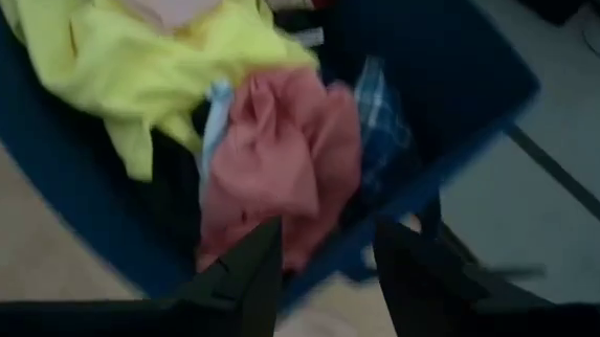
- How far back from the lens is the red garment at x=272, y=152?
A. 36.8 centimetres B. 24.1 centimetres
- B
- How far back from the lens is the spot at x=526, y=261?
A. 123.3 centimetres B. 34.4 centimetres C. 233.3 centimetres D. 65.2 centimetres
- A
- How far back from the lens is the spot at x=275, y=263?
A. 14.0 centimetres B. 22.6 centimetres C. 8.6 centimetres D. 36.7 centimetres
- C
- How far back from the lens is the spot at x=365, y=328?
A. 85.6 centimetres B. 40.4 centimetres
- B
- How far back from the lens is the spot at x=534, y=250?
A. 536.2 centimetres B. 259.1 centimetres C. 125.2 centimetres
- C
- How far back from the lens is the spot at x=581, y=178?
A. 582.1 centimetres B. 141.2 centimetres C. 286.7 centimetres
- B
